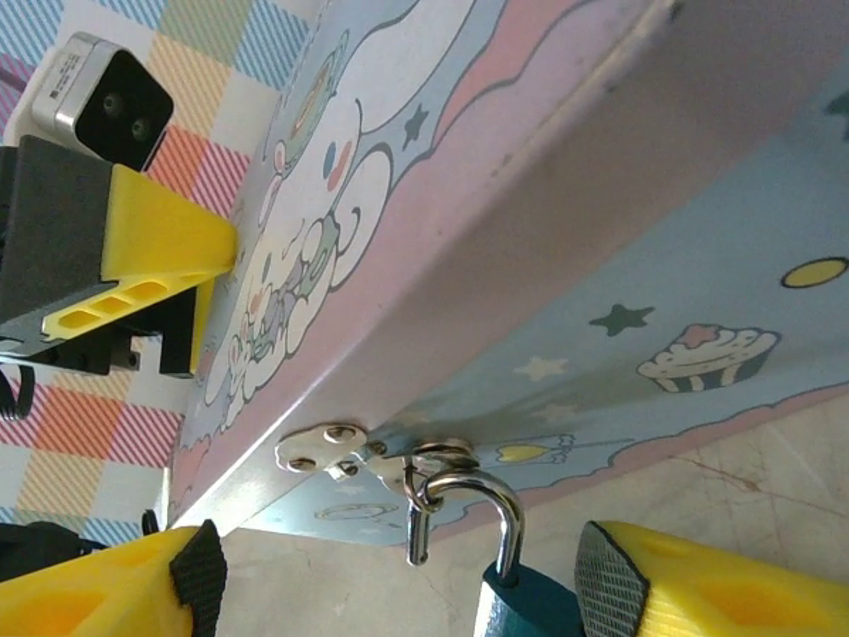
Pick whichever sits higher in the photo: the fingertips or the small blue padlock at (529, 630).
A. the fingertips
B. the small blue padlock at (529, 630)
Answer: A
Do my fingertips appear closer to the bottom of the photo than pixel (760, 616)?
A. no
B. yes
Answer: A
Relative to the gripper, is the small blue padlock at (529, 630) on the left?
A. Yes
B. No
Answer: B
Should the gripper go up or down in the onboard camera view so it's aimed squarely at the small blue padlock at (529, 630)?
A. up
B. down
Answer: B
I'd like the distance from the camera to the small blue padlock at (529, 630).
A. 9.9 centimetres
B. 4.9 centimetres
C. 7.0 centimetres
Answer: A
